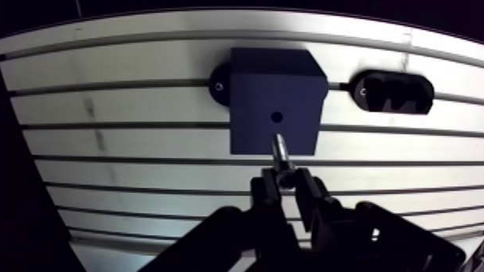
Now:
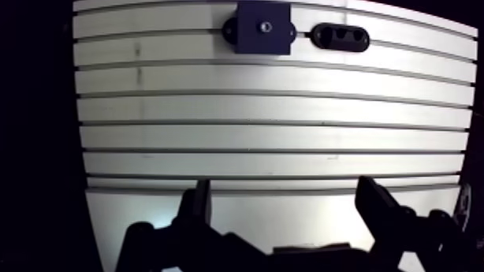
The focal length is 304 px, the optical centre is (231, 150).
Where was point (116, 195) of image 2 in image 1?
[103, 249]
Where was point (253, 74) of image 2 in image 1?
hidden
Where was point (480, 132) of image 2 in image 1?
out of view
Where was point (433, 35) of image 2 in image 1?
out of view
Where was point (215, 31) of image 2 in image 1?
[200, 81]
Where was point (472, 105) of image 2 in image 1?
out of view
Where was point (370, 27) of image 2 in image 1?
[440, 76]
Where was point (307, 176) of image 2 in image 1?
hidden
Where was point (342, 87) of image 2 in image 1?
[382, 154]
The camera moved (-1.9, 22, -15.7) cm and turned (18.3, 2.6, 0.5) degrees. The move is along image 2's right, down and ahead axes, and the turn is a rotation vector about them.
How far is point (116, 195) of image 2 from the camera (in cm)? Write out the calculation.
Same point in image 1: (103, 249)
Lens distortion: too large to triangulate
Estimated depth ≈ 52.8 cm
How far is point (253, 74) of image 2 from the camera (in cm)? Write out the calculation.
Same point in image 1: hidden, so can't triangulate
Estimated depth ≈ 48.0 cm
